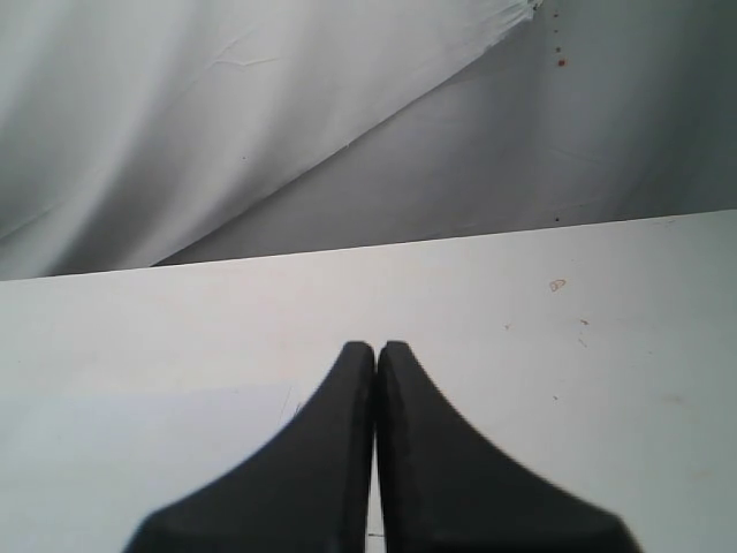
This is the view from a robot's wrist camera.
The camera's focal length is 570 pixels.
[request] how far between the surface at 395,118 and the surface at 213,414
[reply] 24 inches.
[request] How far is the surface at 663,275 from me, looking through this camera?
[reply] 21 inches.
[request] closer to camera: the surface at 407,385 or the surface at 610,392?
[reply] The surface at 407,385.
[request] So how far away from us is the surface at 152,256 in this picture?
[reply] 44 inches.
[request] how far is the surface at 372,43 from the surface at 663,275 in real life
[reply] 22 inches.
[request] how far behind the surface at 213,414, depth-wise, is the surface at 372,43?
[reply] 16 inches.
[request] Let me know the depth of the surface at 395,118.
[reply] 36 inches.
